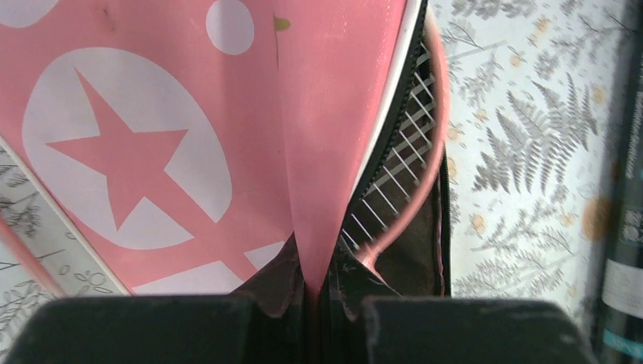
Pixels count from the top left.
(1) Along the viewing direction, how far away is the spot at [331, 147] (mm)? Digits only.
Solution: 94
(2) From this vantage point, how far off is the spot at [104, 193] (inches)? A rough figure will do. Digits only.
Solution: 8
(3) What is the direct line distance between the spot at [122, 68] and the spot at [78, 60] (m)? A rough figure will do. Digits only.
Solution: 0.02
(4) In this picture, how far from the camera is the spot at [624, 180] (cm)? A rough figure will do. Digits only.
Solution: 33
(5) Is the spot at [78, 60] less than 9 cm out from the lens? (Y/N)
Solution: N
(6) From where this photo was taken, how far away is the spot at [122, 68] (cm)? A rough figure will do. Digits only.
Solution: 19
